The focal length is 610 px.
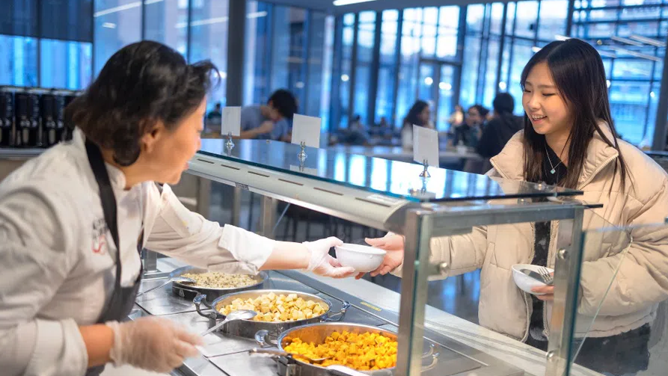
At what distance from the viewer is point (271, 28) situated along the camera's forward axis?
1172cm

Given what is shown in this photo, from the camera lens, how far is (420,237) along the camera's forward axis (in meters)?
1.01

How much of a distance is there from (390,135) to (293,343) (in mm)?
9798

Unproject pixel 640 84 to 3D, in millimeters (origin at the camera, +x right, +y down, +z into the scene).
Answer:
(5714, -1923, 11373)

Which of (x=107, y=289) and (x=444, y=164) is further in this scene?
(x=444, y=164)

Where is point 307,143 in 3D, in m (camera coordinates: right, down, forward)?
(-0.08, -0.13, 1.73)

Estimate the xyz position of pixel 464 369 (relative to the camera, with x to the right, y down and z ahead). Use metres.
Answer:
(0.27, 0.38, 1.27)

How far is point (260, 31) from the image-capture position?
11660 mm

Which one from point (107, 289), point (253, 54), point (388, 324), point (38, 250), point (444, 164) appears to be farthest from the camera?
point (253, 54)

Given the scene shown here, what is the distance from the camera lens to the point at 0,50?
26.4ft

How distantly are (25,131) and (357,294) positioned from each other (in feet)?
8.31

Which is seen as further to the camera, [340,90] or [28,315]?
[340,90]

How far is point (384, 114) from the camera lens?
44.5ft

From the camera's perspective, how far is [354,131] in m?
9.40

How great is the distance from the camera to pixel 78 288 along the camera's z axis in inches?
39.7

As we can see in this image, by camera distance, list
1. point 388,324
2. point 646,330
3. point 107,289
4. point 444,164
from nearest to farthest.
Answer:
1. point 107,289
2. point 646,330
3. point 388,324
4. point 444,164

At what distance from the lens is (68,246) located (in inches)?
36.5

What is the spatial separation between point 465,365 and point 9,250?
0.90 meters

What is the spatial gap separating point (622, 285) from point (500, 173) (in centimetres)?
52

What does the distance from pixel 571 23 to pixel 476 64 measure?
198 cm

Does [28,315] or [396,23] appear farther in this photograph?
[396,23]

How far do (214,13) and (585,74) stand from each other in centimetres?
1013

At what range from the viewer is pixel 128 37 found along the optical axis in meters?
9.84
